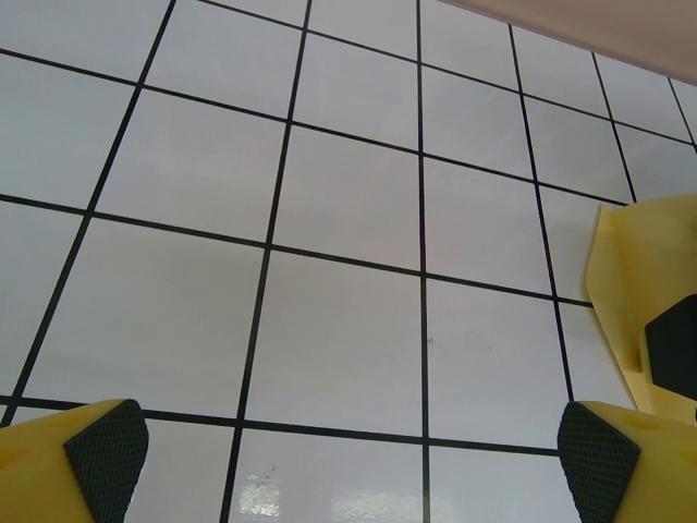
Input: I need to know which of the spot at column 206, row 60 and the spot at column 94, row 184 is farther from the camera.
Output: The spot at column 206, row 60.
Input: Depth ordering question: the spot at column 535, row 107 in front of the spot at column 274, row 500 relative to the camera?
Output: No.
Input: The spot at column 393, row 223: more than 50 centimetres from the lens or not?
Output: No.
